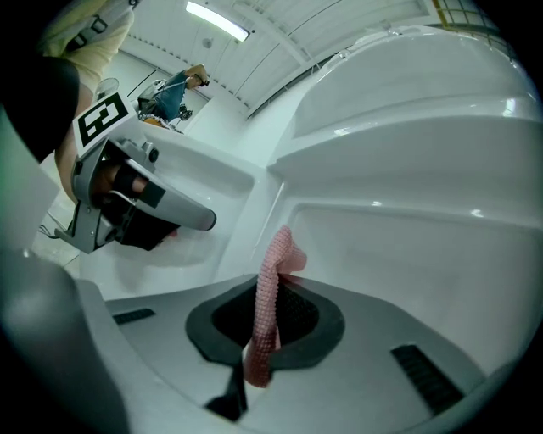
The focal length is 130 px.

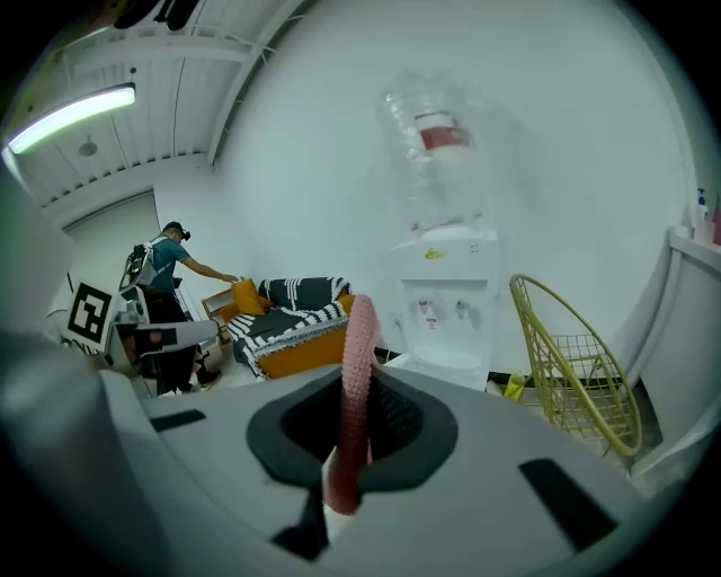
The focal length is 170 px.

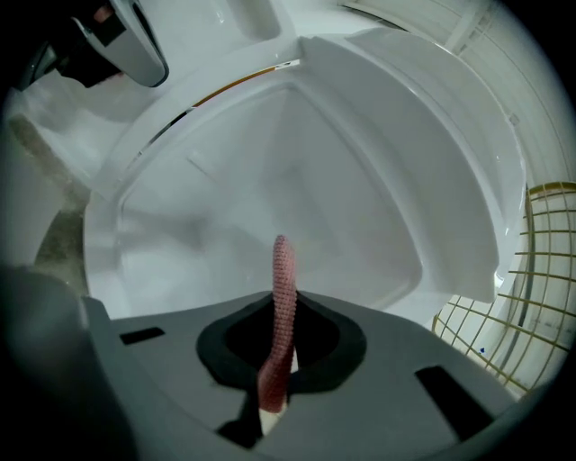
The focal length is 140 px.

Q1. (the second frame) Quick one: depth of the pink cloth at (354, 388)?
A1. approximately 0.080 meters

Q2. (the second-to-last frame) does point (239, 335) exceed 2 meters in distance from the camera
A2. no

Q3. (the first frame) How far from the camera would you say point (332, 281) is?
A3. approximately 0.202 meters

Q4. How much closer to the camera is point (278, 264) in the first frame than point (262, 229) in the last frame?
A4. 0.166 meters

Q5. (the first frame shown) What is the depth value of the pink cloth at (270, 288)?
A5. approximately 0.080 meters

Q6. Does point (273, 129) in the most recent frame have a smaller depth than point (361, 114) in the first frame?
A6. no

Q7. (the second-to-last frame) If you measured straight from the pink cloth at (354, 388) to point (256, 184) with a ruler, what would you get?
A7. approximately 1.917 meters

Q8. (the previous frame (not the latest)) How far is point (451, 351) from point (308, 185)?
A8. approximately 1.167 meters

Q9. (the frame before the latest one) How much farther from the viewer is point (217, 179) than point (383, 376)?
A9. approximately 1.887 meters

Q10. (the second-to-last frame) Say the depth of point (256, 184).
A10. approximately 1.361 meters

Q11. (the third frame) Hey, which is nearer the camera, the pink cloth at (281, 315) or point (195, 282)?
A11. the pink cloth at (281, 315)

